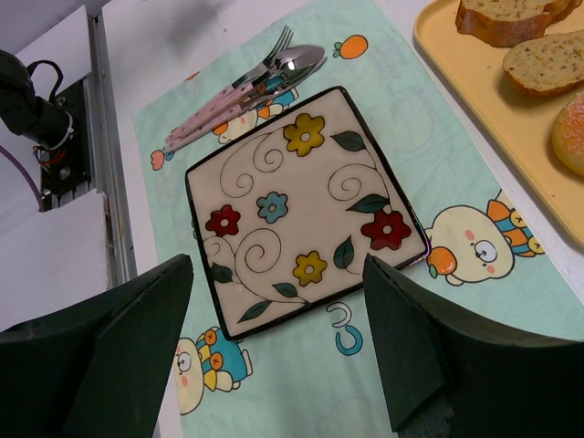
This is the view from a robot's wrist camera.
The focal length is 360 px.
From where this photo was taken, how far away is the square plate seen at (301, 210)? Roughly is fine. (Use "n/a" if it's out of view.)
~37 cm

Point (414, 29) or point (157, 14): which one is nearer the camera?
point (414, 29)

